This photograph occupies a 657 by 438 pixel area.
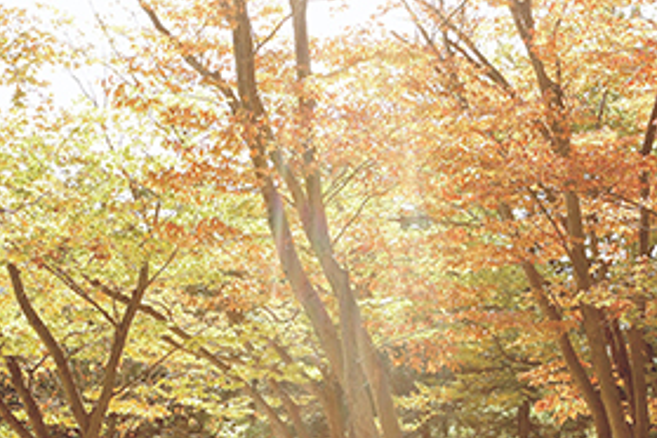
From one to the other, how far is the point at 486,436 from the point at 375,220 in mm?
13777

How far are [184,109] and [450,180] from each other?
9.50 feet

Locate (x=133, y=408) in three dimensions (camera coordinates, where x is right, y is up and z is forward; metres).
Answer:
(-2.37, -2.30, 11.67)

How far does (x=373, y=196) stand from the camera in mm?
11798

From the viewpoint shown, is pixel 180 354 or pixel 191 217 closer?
pixel 191 217

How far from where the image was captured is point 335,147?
9201 mm

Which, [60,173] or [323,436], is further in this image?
[323,436]

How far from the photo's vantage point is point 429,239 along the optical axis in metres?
11.3

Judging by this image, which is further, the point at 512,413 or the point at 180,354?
the point at 512,413

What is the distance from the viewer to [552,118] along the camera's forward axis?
1029 cm

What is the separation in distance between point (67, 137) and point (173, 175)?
6.15 ft

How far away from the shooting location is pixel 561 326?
409 inches

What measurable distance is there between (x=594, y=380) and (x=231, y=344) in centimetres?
451

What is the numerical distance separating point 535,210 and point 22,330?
5.88 metres

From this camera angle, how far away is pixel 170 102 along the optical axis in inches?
387

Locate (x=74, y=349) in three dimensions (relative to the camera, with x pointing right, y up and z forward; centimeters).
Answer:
(-330, -170, 1255)

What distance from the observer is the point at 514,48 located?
44.2ft

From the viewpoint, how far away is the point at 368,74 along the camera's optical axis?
1014 cm

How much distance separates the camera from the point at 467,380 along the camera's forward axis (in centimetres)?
2120

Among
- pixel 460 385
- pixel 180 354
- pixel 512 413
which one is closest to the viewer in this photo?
pixel 180 354

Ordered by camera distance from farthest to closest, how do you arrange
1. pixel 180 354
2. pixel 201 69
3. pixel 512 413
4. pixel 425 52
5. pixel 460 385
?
pixel 512 413, pixel 460 385, pixel 180 354, pixel 425 52, pixel 201 69

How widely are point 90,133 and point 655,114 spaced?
6.06 meters

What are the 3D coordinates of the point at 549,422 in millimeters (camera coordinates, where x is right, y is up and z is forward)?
(5758, -5293, 24677)
